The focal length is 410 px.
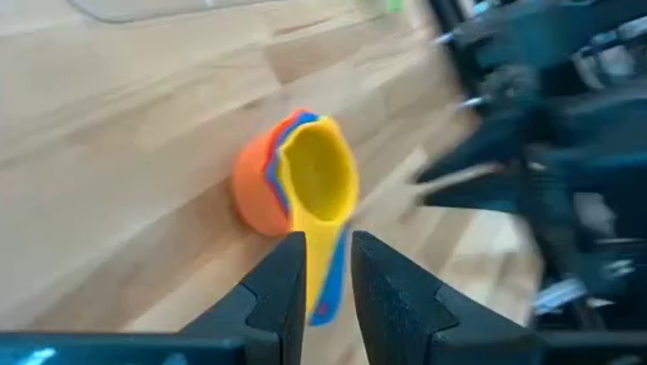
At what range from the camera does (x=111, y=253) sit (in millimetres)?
233

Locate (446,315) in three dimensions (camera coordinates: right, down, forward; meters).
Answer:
(0.019, 0.021, 0.065)

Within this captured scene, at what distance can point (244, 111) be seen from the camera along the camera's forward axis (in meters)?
0.328

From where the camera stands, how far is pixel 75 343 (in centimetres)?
3.4

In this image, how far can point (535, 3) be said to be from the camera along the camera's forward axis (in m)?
0.229

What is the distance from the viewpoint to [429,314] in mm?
65

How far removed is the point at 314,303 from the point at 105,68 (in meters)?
0.205

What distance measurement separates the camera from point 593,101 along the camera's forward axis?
22.8 centimetres

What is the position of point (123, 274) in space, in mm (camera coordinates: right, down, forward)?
(-121, 55, 235)

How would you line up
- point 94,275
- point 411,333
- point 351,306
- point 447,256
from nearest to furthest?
point 411,333
point 94,275
point 351,306
point 447,256

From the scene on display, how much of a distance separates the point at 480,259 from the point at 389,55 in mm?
295

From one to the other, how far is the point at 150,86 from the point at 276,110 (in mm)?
112

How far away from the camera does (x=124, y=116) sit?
25.6 centimetres

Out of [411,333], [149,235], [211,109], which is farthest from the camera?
[211,109]

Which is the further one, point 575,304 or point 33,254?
point 575,304

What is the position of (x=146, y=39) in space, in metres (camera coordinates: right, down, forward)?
(-0.126, -0.102, 0.279)

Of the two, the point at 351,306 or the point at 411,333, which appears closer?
the point at 411,333

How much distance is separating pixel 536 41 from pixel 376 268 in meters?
0.198

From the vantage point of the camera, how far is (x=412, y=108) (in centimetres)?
52.1

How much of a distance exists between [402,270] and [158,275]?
210 mm

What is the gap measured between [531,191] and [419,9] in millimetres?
436

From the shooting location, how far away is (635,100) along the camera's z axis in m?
0.215

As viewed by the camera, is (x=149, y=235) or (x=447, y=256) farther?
(x=447, y=256)
